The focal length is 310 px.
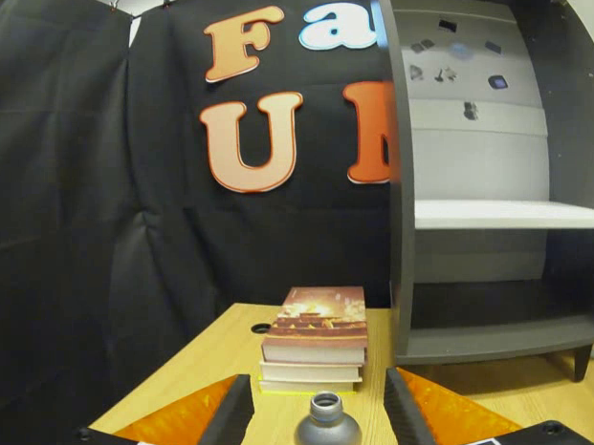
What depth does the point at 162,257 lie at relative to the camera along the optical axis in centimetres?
94.1

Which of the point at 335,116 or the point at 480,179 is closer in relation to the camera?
the point at 480,179

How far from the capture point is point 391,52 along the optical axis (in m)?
0.307

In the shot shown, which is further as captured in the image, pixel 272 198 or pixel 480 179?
pixel 272 198

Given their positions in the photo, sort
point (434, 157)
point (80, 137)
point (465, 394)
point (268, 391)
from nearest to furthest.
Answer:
point (465, 394)
point (268, 391)
point (434, 157)
point (80, 137)

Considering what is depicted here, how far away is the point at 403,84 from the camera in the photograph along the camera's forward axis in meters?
0.312

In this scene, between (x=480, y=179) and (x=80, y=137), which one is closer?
(x=480, y=179)

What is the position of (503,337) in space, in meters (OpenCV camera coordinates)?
(0.293, 0.183, 0.334)

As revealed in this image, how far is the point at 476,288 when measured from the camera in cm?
50.8

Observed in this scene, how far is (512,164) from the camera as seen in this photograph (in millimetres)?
513

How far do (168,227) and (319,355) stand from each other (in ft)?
2.372

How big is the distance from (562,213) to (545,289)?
25.0cm

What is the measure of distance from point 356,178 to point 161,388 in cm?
69.6

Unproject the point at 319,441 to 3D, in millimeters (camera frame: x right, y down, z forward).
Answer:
(17, 224, 208)

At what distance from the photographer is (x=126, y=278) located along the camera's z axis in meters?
0.836

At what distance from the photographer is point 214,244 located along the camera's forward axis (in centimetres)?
91.5

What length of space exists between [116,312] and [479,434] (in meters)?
0.961

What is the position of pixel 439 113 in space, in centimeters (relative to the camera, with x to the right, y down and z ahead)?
(28.4, -25.7, 53.7)

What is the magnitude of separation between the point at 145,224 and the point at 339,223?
2.028 feet

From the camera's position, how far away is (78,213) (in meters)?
0.707

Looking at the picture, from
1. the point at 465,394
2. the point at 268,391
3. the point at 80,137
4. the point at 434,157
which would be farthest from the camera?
the point at 80,137

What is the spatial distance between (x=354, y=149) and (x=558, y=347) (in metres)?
0.670

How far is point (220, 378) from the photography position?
19.40 inches
